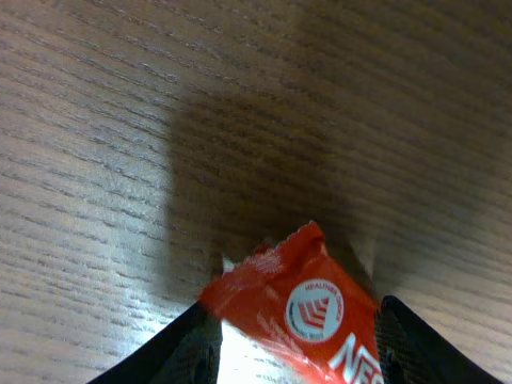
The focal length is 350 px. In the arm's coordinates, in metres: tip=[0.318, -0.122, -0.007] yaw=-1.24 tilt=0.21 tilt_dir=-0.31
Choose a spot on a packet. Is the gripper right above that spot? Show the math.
Packet: pixel (289, 298)
Where the gripper would land: (290, 314)
Gap right in the image: about -0.002 m
Gap up in the image: about 0.008 m
Image right, in the arm's axes = (cos(yaw), sin(yaw)) = (cos(-1.24), sin(-1.24)) = (0.325, -0.946)
Image up, in the arm's axes = (-sin(yaw), cos(yaw)) = (0.946, 0.325)
Move = gap right * image right + gap up * image up = -0.002 * (0.325, -0.946) + 0.008 * (0.946, 0.325) = (0.007, 0.004) m
New position = tip + move = (0.318, -0.122) + (0.007, 0.004) = (0.325, -0.118) m
Distance to move = sqrt(0.007^2 + 0.004^2) = 0.008 m
Lined up (within 0.02 m)? 0.008 < 0.02, so yes
